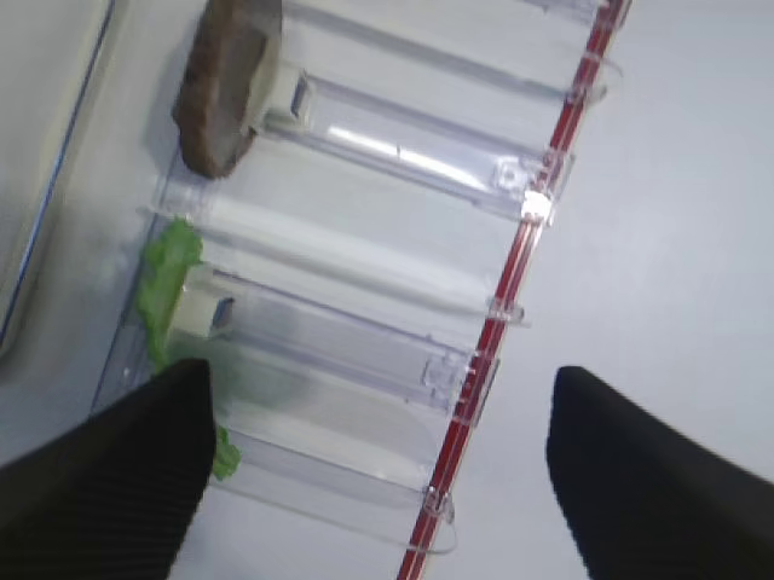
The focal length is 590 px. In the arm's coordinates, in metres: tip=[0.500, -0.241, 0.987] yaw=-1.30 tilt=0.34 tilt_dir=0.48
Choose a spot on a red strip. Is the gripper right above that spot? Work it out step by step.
Red strip: at (527, 235)
Going straight down, the gripper lands at: (412, 304)
Offset right in the image ≈ 0.059 m
Offset up in the image ≈ 0.037 m
Image right, in the arm's axes = (cos(yaw), sin(yaw)) = (cos(-1.30), sin(-1.30)) = (0.267, -0.964)
Image up, in the arm's axes = (-sin(yaw), cos(yaw)) = (0.964, 0.267)
Move = offset right × image right + offset up × image up = 0.059 × (0.267, -0.964) + 0.037 × (0.964, 0.267) = (0.051, -0.047) m
Goal = tip + move = (0.500, -0.241) + (0.051, -0.047) = (0.551, -0.288) m
Distance to move = √(0.051² + (-0.047)²) = 0.069 m
Lined up (within 0.02 m)? 0.069 ≥ 0.02, so no
